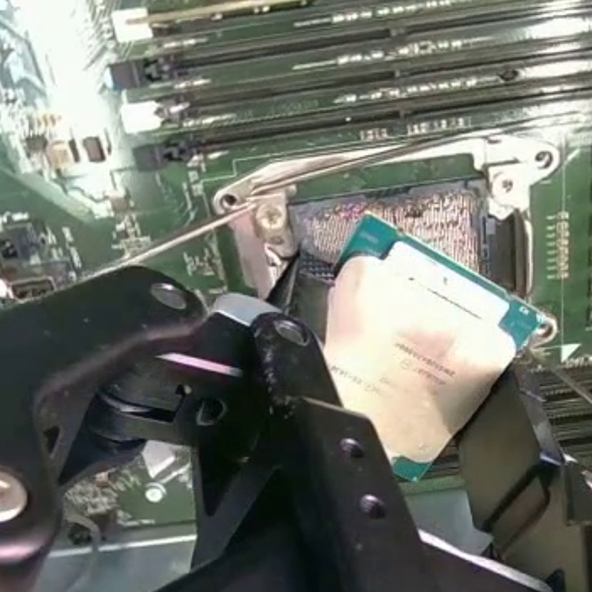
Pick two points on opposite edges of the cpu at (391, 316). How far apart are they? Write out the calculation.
Real size ≈ 4.6 cm
Edge pixels: (337, 265), (482, 402)
Apparent size = √((482 - 337)² + (402 - 265)²) = 199 px
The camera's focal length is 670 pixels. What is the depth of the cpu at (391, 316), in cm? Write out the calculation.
Depth = focal length × real size / apparent size = 670 × 4.6 / 199 = 15.5 cm
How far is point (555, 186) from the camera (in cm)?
20.2
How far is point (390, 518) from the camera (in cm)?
8.2
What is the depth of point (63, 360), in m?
0.084
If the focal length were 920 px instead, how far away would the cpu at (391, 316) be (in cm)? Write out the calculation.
Depth = focal length × real size / apparent size = 920 × 4.6 / 199 = 21.3 cm
